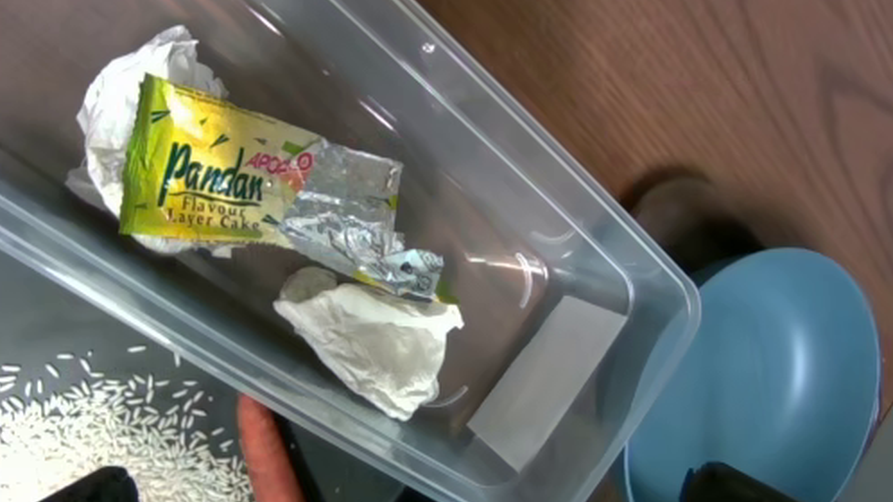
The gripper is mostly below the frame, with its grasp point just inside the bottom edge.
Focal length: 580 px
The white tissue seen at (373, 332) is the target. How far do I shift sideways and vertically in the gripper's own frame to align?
Left: 1.5 cm and down: 6.0 cm.
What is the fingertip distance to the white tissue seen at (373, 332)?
16.8 cm.
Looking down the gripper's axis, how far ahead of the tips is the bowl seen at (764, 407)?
25.7 cm.
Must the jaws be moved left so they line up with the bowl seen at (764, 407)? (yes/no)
No.
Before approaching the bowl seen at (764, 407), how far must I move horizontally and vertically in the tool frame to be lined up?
Right: 25.0 cm and down: 18.0 cm.
